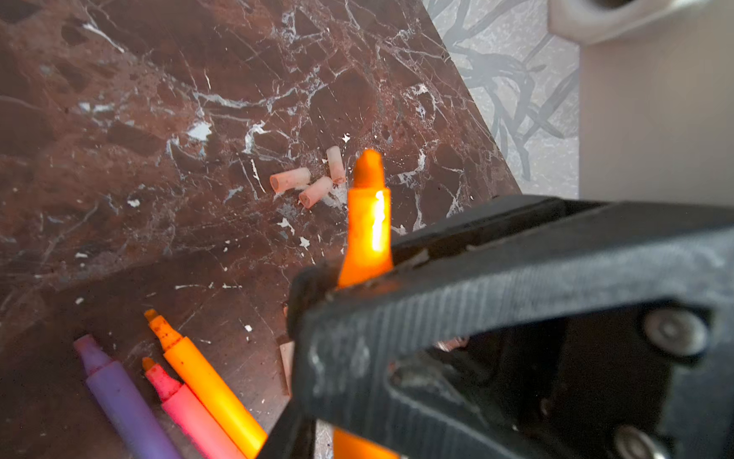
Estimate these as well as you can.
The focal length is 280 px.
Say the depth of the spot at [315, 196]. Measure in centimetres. approximately 27.1 cm
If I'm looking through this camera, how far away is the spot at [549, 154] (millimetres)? approximately 618 mm
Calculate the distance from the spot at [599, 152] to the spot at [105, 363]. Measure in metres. approximately 0.242 m
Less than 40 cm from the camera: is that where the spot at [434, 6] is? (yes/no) no
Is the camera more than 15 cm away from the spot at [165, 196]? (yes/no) yes
